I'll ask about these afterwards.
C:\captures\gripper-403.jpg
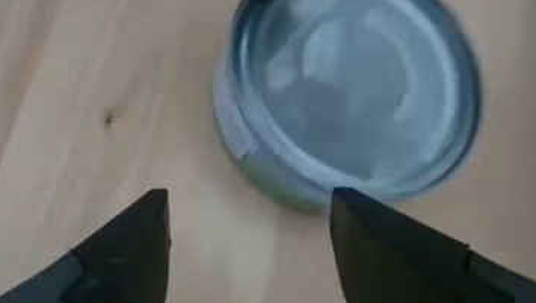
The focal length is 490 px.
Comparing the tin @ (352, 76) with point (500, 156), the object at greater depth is point (500, 156).
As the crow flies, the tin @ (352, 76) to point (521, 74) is 10 cm.
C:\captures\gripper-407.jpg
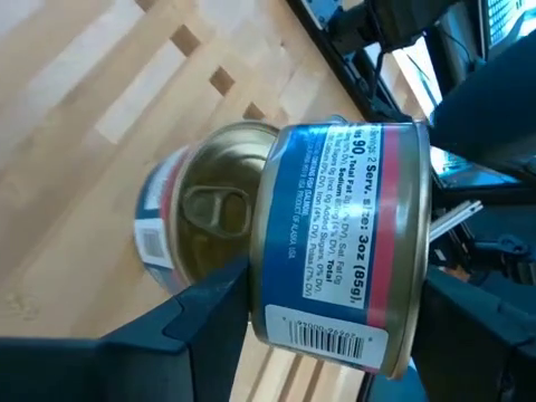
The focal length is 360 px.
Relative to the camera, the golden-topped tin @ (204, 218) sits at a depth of 14 cm.
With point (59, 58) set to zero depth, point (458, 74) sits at 52 cm.
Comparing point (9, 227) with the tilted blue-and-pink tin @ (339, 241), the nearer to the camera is the tilted blue-and-pink tin @ (339, 241).
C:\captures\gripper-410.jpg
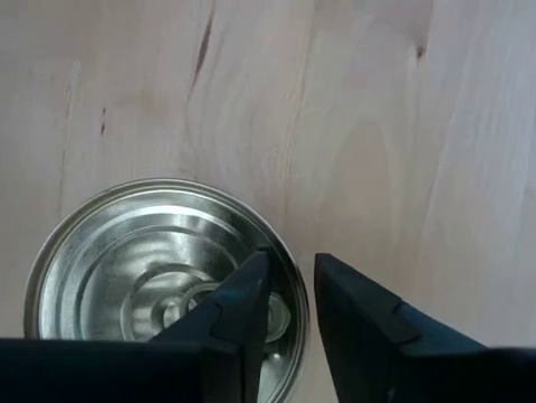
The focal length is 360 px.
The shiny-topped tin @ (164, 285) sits 10 cm from the camera.
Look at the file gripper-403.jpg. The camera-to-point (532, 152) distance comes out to 21 cm.
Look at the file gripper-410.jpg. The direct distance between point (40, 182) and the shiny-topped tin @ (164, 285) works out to 7 cm.
